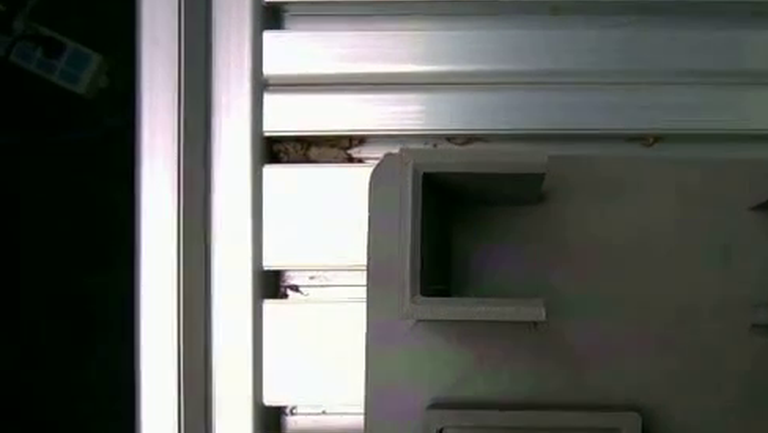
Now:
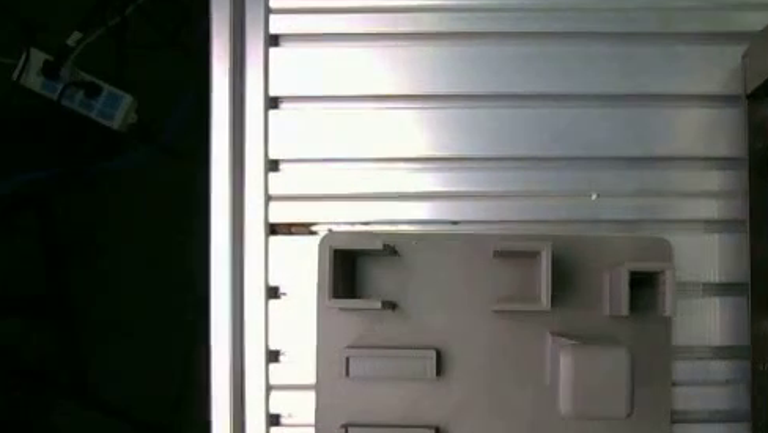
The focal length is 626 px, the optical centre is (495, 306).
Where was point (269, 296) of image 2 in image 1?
[264, 294]
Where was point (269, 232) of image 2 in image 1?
[264, 156]
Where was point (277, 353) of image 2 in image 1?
[282, 415]
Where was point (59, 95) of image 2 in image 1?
[7, 50]
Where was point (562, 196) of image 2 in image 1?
out of view
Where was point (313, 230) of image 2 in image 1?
[357, 156]
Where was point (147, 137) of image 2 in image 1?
[120, 105]
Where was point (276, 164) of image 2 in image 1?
[279, 17]
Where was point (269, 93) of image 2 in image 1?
out of view
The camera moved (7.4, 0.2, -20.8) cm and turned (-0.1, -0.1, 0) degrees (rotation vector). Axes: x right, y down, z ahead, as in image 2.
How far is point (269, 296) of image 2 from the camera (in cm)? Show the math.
Match in image 1: (264, 294)
Lens distortion: small
Without the rotation = (264, 294) rotated by (0.1, 0.1, 0) degrees = (265, 293)
Parallax in x = 265 - 269 = -4 px, too small to triangulate
Estimated depth ≈ 39.3 cm
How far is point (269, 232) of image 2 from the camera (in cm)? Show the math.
Match in image 1: (264, 156)
Lens distortion: small
Without the rotation = (264, 156) rotated by (0.1, 0.1, 0) degrees = (265, 155)
Parallax in y = 155 - 232 = -77 px
Pixels from centre = 155 - 306 = -151 px
Depth = (focal length × move down - pixels from centre × move ahead) / parallax = (626 × 0.2 - (-151) × (-20.8)) / (-77) = (125.2 - 3140.8) / (-77) = -3015.6 / (-77) = 39.2 cm
